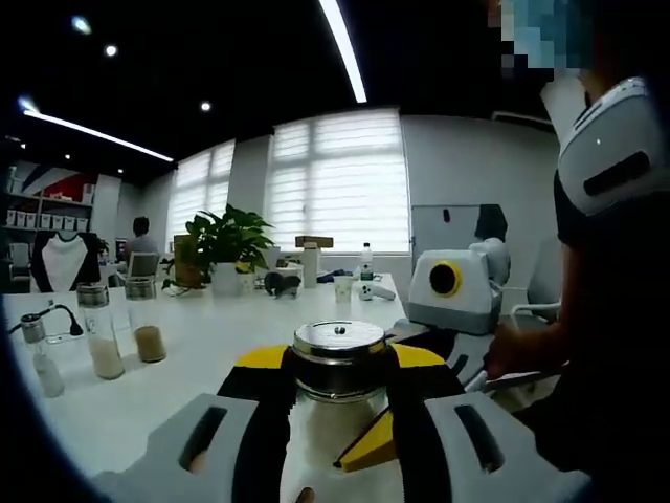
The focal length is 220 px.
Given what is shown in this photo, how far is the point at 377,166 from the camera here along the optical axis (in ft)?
7.383

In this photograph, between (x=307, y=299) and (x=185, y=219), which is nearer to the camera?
(x=307, y=299)

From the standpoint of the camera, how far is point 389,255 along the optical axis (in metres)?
2.104

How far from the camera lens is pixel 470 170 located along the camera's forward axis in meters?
1.889

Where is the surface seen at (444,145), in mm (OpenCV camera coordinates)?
(1089, -1113, 1971)

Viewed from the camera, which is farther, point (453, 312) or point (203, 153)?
point (203, 153)

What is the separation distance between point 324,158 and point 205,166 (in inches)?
82.83

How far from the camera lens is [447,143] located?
77.19 inches

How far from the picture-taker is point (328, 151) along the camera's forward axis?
7.867 ft

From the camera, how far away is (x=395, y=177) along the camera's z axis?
2.190m

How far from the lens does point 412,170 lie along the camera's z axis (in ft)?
6.761

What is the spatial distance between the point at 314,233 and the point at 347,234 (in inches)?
14.39

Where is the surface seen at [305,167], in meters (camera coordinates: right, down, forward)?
(-0.440, -0.978, 2.457)

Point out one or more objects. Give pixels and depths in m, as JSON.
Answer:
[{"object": "white counter", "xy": [190, 346], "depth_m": 0.290}, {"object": "seasoning bottle", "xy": [338, 387], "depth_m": 0.079}]

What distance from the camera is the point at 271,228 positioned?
252.4cm

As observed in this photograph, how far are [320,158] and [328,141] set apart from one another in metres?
0.236

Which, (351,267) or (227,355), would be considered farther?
(351,267)

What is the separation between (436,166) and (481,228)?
2.580ft
